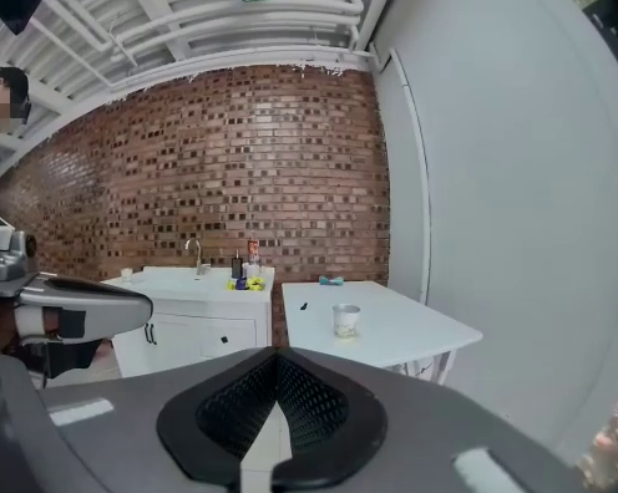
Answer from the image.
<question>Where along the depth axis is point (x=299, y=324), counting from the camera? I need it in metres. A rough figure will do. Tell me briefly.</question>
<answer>Point (x=299, y=324) sits 0.59 m from the camera.</answer>
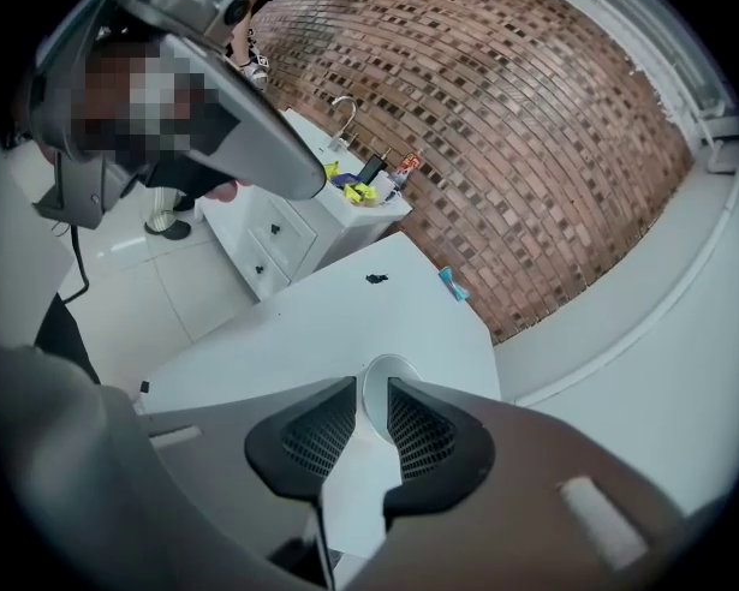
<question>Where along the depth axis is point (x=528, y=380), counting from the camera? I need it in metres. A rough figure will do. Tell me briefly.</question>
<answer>Point (x=528, y=380) sits 0.56 m from the camera.</answer>
